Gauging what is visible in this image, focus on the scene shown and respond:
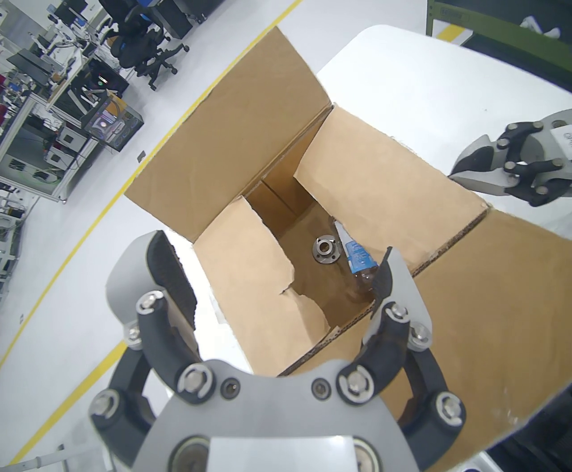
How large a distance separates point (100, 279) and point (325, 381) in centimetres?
234.5

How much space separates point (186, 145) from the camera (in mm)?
274

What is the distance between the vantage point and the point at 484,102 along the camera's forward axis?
0.356m

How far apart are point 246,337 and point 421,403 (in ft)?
0.705

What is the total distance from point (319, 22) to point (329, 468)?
2.300 m

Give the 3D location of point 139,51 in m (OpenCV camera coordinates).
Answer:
(-1.482, -1.994, 2.122)

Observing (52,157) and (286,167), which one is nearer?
(286,167)

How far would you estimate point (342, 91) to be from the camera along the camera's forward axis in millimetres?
496

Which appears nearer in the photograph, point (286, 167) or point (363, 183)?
point (363, 183)

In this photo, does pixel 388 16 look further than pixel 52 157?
No

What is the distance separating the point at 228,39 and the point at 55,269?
3094mm

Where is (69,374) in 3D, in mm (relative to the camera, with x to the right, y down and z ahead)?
(-1724, 1137, 1615)

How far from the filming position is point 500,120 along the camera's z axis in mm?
337

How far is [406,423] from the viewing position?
6.2 centimetres

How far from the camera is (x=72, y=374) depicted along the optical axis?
63.04 inches

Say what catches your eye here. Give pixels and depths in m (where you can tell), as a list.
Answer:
- box (223, 148): 0.286 m
- round metal flange (325, 248)
- blue label (358, 263)

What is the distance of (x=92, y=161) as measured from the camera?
2.608 metres

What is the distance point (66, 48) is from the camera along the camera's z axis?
3.222 metres
